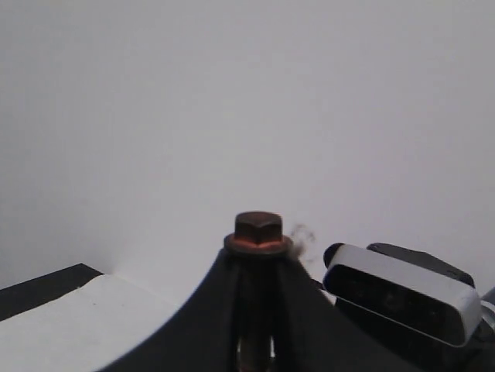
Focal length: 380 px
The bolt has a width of 1.4 centimeters.
